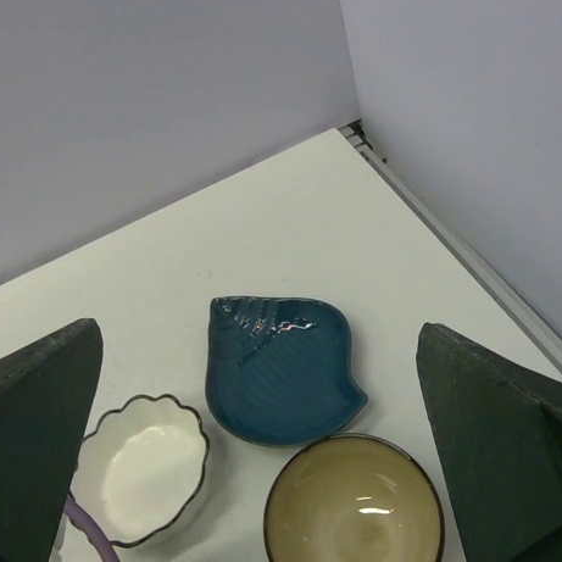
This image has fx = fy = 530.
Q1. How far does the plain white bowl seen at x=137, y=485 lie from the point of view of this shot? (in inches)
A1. 20.0 in

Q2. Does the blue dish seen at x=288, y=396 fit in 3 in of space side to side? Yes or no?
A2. No

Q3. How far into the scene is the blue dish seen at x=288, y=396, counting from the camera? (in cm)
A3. 51.5 cm

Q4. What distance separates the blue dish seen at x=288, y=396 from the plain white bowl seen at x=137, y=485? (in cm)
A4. 16.9 cm

